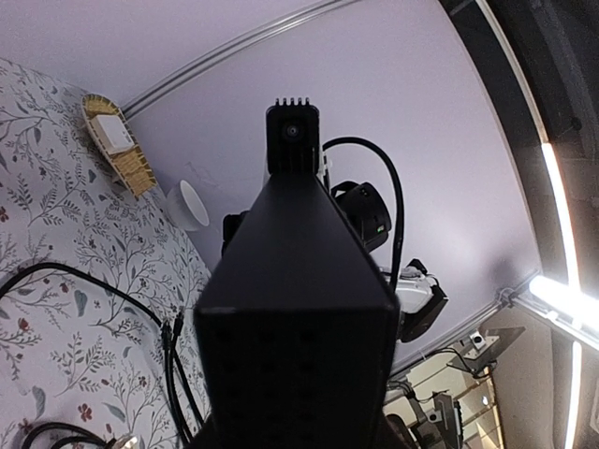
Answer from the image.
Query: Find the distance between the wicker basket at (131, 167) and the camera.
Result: approx. 54.4 centimeters
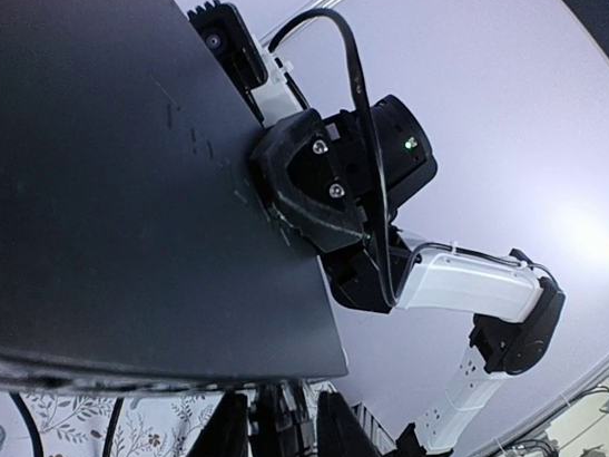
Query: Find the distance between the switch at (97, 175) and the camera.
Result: approx. 4.2 centimeters
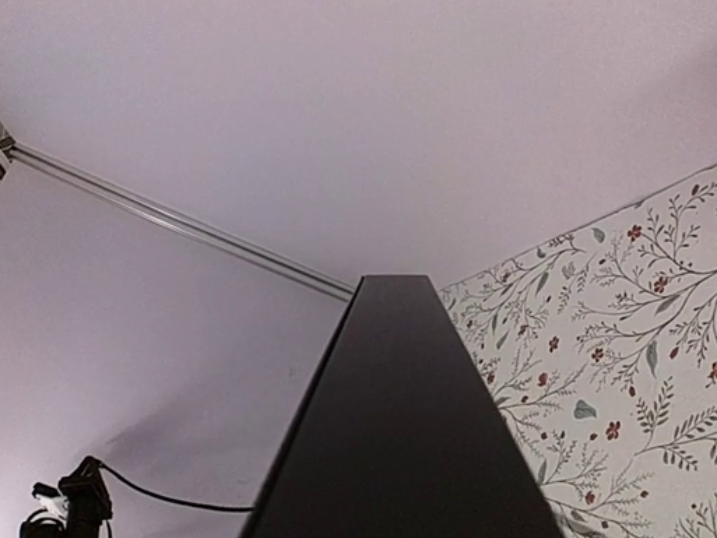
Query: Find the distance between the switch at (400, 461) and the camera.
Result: approx. 5.6 centimeters
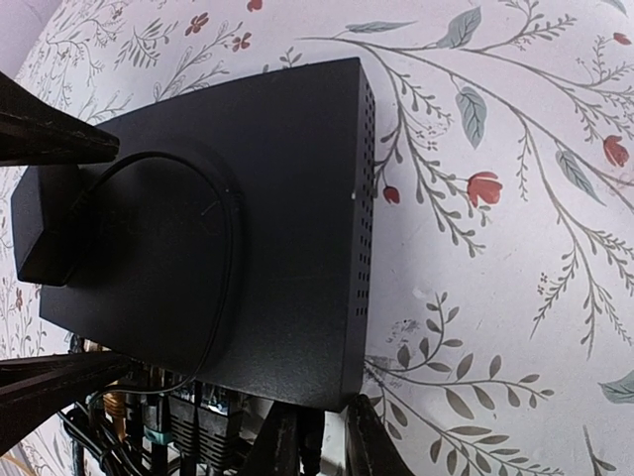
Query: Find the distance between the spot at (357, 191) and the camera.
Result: approx. 8.4 centimeters
